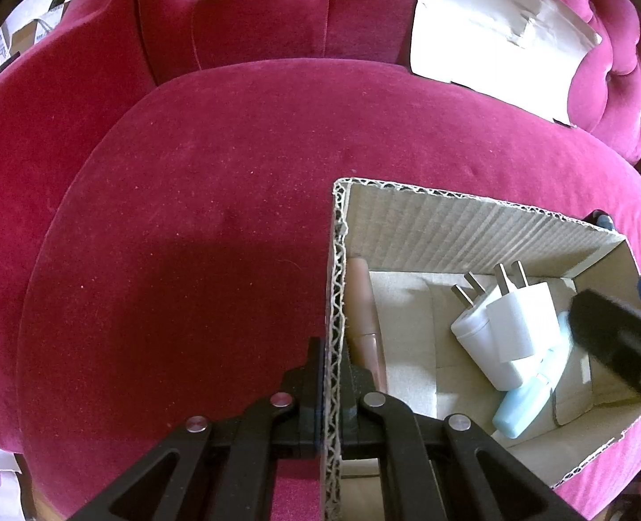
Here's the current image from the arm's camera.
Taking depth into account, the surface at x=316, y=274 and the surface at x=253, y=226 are six centimetres apart.
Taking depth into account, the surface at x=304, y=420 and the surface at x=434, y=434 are four centimetres apart.
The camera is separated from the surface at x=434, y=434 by seven centimetres.
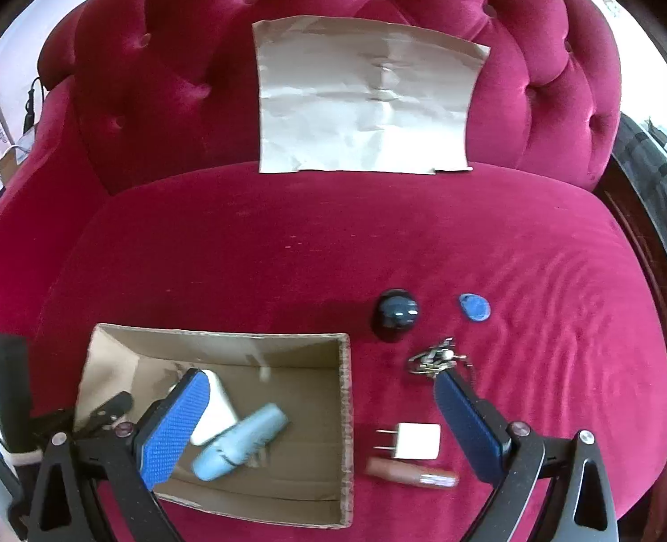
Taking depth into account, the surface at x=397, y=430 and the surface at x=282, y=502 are eleven centimetres apart.
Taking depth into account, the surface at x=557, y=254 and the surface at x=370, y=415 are thirty-one centimetres apart.
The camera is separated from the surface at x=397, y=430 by eighteen centimetres.
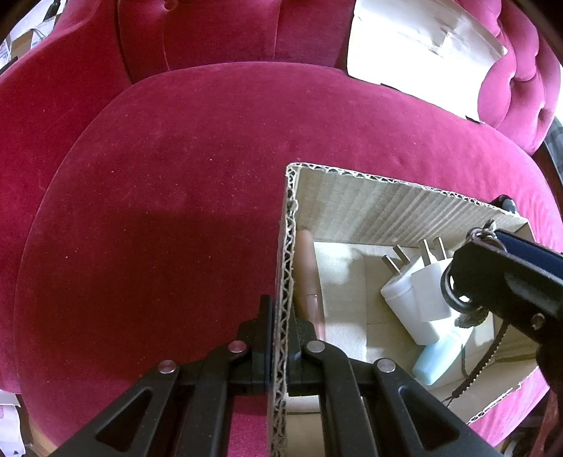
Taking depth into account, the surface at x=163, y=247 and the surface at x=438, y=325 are twenty-three centimetres apart.
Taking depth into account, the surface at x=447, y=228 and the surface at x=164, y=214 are twenty-six centimetres apart.
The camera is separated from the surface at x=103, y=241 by eighteen centimetres.
